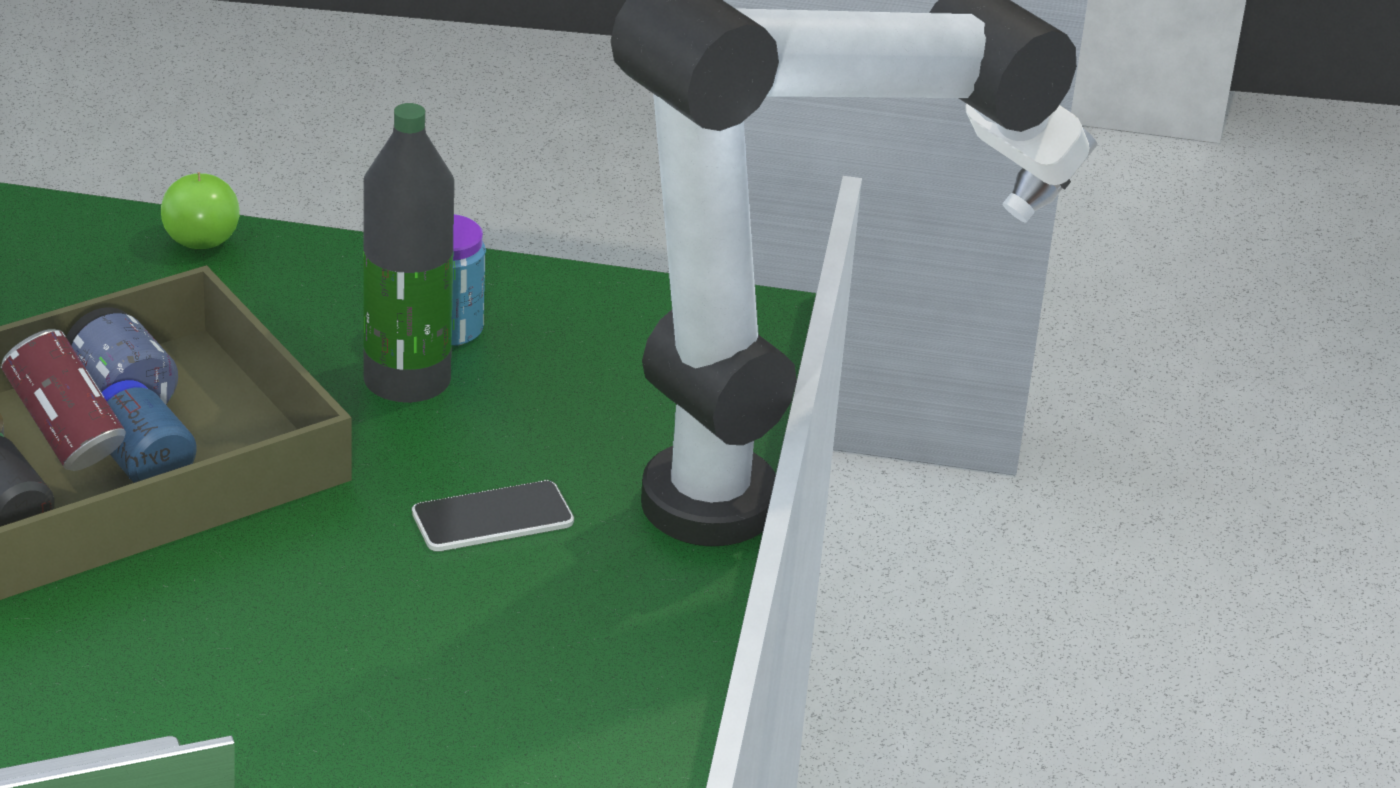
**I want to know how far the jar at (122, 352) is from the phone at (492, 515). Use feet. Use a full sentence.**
The straight-line distance between the jar at (122, 352) and the phone at (492, 515) is 1.3 feet.

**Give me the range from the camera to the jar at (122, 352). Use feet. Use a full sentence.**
The jar at (122, 352) lies at roughly 9.9 feet from the camera.

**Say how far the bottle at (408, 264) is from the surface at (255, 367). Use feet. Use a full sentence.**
Going straight from the bottle at (408, 264) to the surface at (255, 367) covers 0.7 feet.

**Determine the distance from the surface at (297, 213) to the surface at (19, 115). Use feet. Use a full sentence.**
Measured point to point, the surface at (297, 213) and the surface at (19, 115) are 1.8 feet apart.

